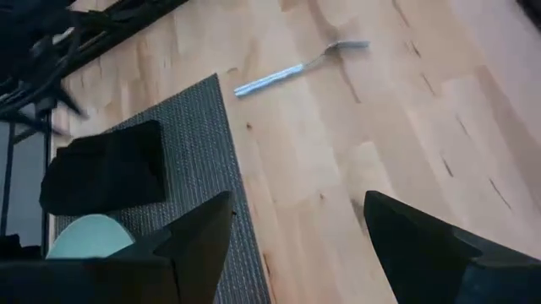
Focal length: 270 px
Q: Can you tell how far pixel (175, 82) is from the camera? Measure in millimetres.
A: 438 mm.
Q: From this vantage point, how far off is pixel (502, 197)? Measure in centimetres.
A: 25.0 cm.
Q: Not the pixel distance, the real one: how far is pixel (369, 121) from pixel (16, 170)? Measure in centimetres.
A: 270.1 cm.
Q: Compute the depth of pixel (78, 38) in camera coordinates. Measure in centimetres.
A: 52.5 cm.
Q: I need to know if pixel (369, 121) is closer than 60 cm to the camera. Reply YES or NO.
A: YES.
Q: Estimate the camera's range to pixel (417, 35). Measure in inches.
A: 12.4 in.
